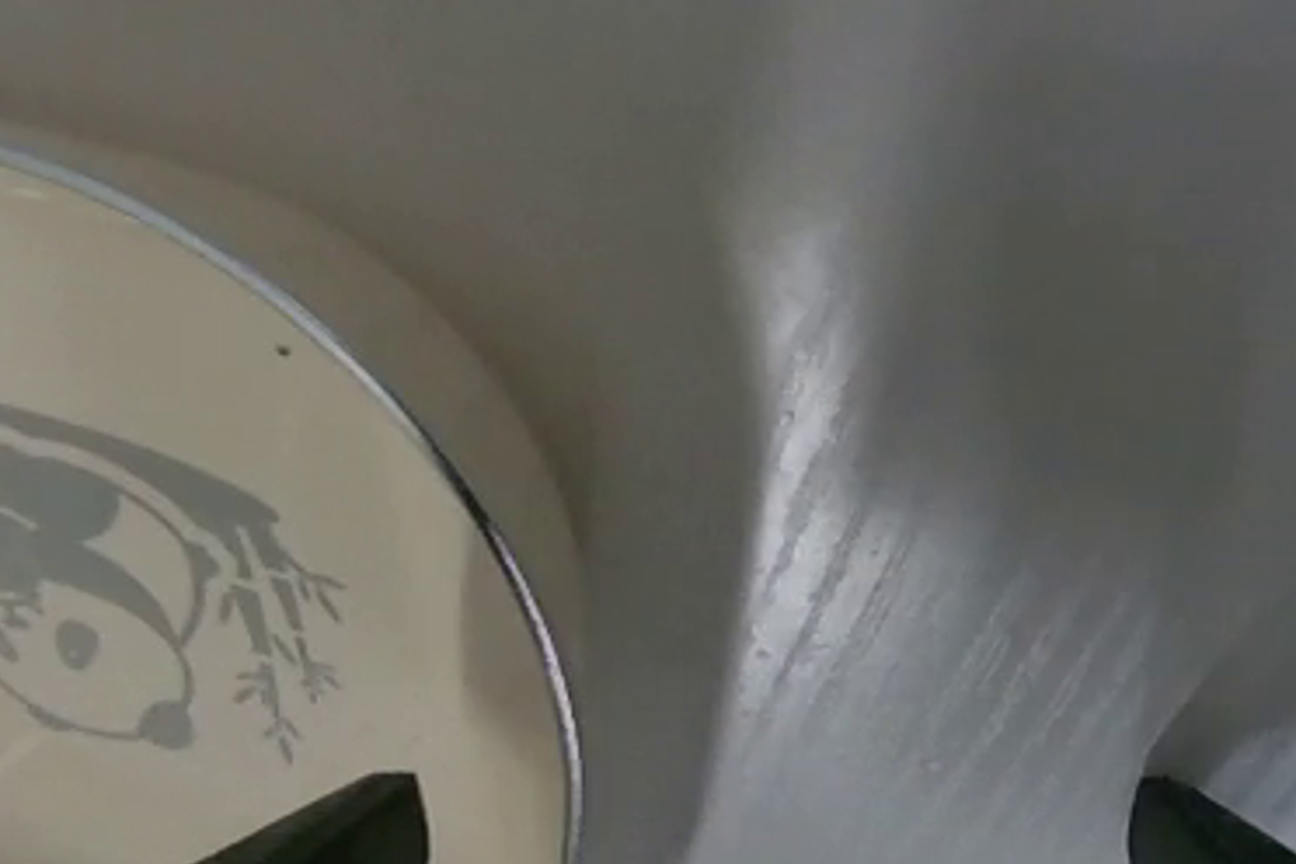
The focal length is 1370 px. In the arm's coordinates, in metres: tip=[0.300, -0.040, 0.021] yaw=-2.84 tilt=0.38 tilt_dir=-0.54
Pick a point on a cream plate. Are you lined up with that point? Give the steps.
Cream plate: at (85, 552)
Going straight down, the gripper lands at: (791, 772)
Offset right in the image ≈ -0.083 m
Offset up in the image ≈ 0.020 m
Image right, in the arm's axes = (cos(yaw), sin(yaw)) = (cos(-2.84), sin(-2.84)) = (-0.955, -0.297)
Image up, in the arm's axes = (-sin(yaw), cos(yaw)) = (0.297, -0.955)
Move = offset right × image right + offset up × image up = -0.083 × (-0.955, -0.297) + 0.020 × (0.297, -0.955) = (0.085, 0.006) m
Target = tip + move = (0.300, -0.040) + (0.085, 0.006) = (0.385, -0.034) m
Length of the move = √(0.085² + 0.006²) = 0.085 m
Lined up (within 0.02 m)? 0.085 ≥ 0.02, so no
